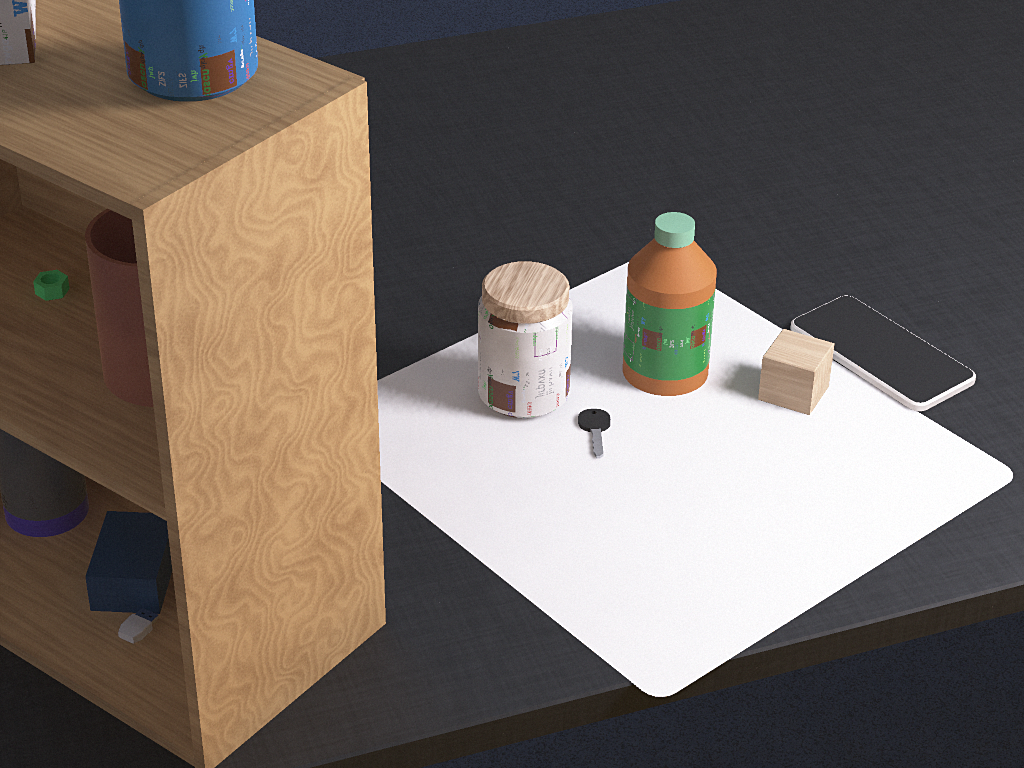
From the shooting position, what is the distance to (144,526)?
4.680 feet

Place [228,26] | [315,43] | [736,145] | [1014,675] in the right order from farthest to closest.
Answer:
[315,43] → [1014,675] → [736,145] → [228,26]

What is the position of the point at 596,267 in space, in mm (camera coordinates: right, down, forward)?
(72, -99, 1766)

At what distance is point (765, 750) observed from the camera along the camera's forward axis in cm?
230.0

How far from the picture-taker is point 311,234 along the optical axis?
1.176 meters

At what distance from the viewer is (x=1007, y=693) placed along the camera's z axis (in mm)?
2375

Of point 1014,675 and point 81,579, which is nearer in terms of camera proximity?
point 81,579

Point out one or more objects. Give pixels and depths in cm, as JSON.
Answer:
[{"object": "block", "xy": [796, 371], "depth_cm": 158.4}, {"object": "plug", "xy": [137, 625], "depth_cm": 138.0}]

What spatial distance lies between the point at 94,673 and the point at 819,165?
874 millimetres

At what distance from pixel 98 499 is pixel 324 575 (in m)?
0.253

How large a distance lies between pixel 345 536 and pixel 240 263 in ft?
0.838

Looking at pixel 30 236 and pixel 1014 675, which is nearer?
pixel 30 236

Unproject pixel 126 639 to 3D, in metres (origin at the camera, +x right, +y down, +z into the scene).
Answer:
(-0.255, 0.169, 1.378)

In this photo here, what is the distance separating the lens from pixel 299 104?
1.144 metres

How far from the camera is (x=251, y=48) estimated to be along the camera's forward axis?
114.9 cm

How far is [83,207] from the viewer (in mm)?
1394

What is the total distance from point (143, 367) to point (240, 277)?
0.130 meters

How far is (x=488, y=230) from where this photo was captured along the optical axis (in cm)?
181.2
